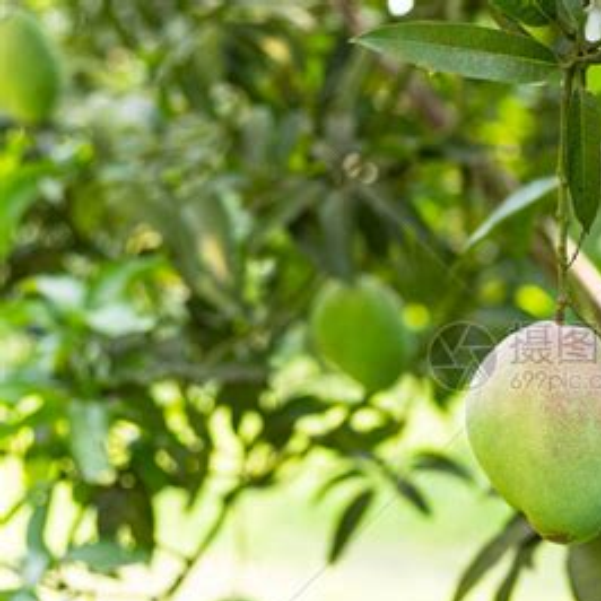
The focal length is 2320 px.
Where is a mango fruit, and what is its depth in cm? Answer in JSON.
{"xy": [556, 430], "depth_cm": 116.8}
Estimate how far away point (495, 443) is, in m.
1.170
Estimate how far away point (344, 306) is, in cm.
201.0
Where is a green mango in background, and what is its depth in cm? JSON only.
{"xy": [362, 331], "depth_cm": 198.8}
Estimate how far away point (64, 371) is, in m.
1.846
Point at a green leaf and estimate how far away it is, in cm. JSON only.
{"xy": [466, 50], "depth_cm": 118.6}
